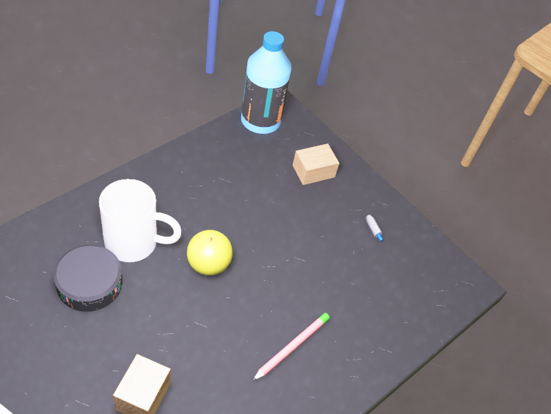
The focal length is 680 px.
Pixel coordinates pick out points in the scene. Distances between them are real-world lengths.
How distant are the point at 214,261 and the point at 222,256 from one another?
0.043 ft

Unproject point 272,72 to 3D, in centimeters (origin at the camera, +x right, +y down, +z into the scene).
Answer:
(-0.5, -20.0, 100.9)

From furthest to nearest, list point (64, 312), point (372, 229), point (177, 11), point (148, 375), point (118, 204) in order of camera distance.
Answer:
1. point (177, 11)
2. point (372, 229)
3. point (118, 204)
4. point (64, 312)
5. point (148, 375)

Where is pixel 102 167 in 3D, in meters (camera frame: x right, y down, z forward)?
(-0.506, -0.116, 1.989)

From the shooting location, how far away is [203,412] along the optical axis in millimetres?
819

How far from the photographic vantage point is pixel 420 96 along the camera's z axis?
235.1 cm

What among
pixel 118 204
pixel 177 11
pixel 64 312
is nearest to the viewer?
pixel 64 312

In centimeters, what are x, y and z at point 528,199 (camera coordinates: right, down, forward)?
(79.3, -2.3, 212.7)

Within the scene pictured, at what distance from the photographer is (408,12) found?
8.632ft

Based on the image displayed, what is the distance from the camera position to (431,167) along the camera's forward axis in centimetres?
215.7

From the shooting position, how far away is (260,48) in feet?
3.32

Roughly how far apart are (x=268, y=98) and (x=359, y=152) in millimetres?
1149

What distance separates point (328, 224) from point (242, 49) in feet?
4.91

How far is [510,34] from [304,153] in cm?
189.8

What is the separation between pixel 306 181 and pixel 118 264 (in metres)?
0.32

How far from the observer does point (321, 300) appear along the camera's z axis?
3.061ft

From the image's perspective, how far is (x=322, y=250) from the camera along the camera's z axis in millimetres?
983

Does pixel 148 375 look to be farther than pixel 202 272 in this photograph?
No

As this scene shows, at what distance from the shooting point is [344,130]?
2204mm

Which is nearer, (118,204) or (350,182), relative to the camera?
(118,204)

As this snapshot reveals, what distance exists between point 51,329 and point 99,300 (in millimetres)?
70

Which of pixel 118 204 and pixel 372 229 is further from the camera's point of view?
pixel 372 229

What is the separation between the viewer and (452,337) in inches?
36.44
